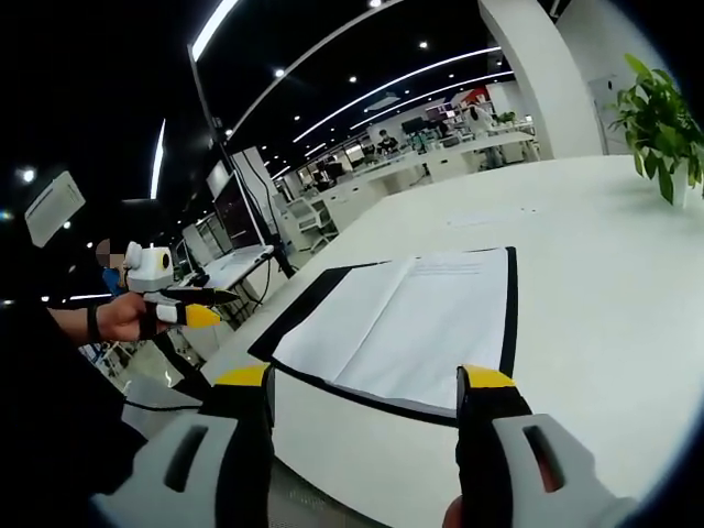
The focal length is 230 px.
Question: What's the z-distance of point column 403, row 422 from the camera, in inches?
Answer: 7.8

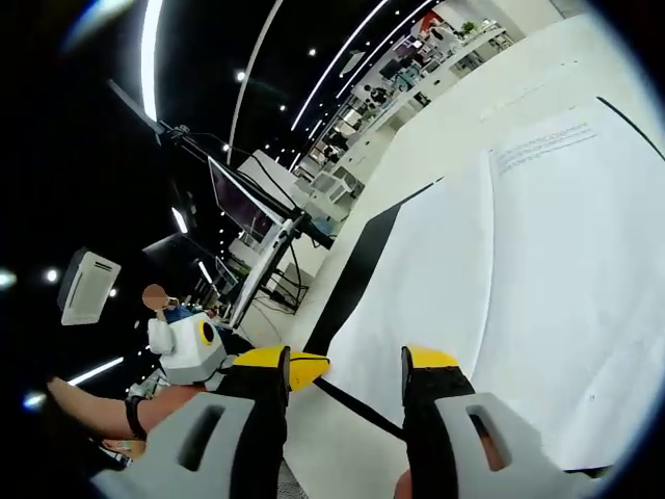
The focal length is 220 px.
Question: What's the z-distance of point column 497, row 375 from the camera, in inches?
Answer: 3.3

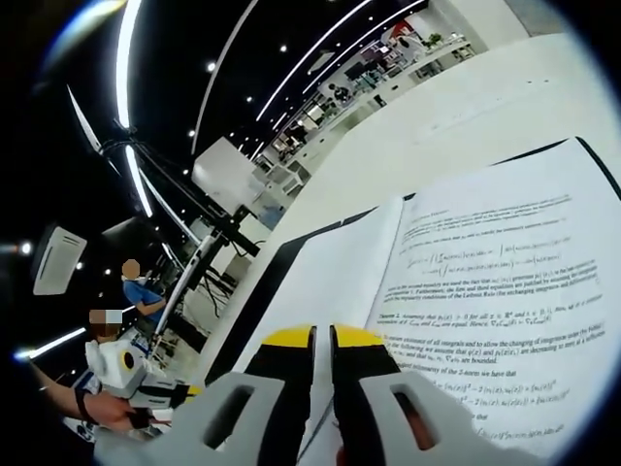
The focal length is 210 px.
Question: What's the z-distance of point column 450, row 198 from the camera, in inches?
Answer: 5.4

